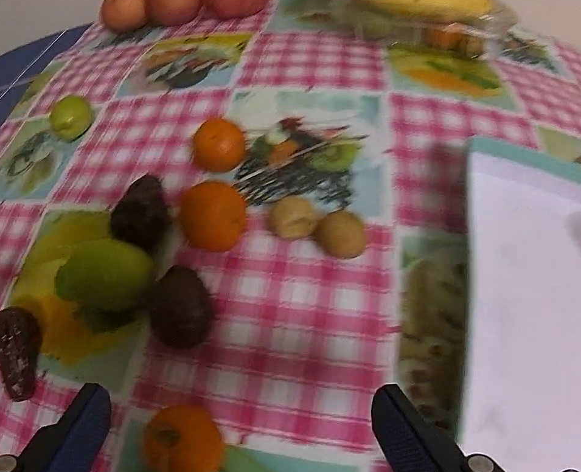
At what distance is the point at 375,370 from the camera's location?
169 mm

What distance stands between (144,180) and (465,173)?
196mm

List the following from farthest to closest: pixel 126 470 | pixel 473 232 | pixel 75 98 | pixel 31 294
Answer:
pixel 75 98, pixel 31 294, pixel 473 232, pixel 126 470

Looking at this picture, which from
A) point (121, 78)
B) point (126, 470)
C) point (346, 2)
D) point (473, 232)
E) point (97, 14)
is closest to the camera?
point (126, 470)

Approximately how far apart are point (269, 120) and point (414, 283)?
0.16 metres

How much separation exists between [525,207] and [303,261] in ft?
0.51

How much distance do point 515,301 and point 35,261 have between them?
1.014ft

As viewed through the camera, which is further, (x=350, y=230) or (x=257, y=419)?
(x=350, y=230)

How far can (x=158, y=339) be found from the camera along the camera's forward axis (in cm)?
16.8

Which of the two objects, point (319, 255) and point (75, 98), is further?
point (75, 98)

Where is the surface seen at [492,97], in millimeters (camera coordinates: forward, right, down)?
(275, 177, -124)

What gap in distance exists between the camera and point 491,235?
20.4 cm

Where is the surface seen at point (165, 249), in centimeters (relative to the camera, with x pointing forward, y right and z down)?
(21.5, -7.5, 0.7)

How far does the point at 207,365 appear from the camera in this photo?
174mm

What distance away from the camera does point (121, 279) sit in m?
0.17

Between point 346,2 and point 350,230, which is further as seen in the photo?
point 346,2

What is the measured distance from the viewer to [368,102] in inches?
10.80

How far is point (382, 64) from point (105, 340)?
30.9cm

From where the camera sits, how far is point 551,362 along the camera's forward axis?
15.9 centimetres

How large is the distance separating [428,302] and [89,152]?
0.917 ft

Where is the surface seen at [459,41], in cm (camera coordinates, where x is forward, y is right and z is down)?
(31.0, 17.3, -19.8)

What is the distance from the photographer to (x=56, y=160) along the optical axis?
27.9 centimetres

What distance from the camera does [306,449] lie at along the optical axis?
0.15m
